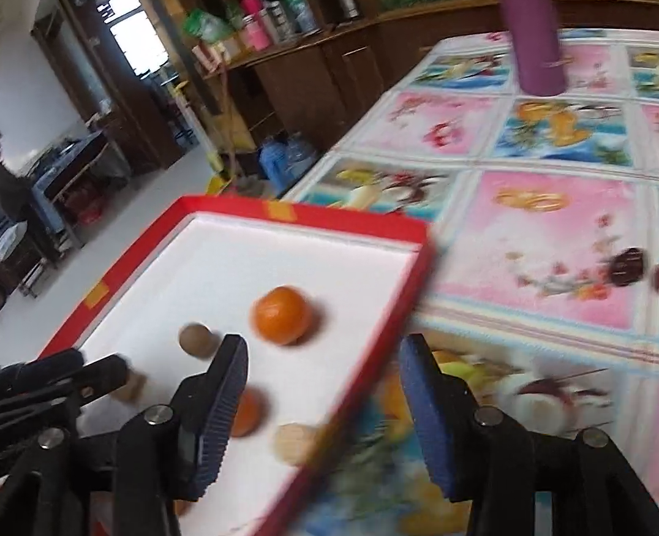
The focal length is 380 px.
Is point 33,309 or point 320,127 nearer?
point 320,127

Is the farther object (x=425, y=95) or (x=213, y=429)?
(x=425, y=95)

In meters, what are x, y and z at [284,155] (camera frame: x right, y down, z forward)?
(-0.204, -0.510, 1.652)

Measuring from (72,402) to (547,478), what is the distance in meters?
0.178

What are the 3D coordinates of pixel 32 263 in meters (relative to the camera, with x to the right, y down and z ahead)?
(-2.872, -0.008, 2.820)

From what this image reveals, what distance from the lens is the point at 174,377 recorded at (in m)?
0.227

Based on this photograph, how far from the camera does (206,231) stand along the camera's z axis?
34.1 centimetres

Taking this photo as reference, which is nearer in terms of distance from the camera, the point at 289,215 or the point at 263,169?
the point at 289,215

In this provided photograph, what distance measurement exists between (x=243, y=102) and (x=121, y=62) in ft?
6.553

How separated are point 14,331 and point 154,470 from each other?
350.9 cm

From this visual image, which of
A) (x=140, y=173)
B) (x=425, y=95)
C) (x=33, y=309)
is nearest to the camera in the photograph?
(x=425, y=95)

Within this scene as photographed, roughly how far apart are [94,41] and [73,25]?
31.3 centimetres

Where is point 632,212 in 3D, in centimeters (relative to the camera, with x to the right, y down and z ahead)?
(20.1, -3.4, 18.8)

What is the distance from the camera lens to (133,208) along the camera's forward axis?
117.86 inches

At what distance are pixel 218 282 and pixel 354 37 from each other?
1319 mm

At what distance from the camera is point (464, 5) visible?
0.954 meters

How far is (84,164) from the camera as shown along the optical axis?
2887 millimetres

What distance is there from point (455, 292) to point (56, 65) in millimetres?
5202

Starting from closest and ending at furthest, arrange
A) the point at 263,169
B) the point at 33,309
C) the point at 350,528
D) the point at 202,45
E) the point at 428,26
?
the point at 350,528 → the point at 428,26 → the point at 202,45 → the point at 263,169 → the point at 33,309

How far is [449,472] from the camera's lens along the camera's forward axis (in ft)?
0.222

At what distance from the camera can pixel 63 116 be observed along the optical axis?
3.637 metres

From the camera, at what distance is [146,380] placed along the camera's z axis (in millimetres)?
232

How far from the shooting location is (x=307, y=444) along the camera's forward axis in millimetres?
159
